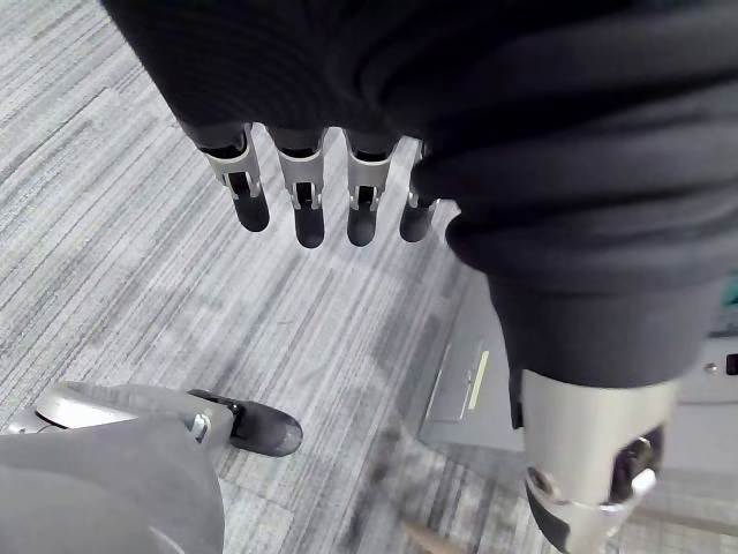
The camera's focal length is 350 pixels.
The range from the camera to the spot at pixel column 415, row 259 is 77 cm.
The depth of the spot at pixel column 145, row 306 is 58 cm.
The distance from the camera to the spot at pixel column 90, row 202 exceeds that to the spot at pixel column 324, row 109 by 52 cm.
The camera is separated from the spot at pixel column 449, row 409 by 59 cm.
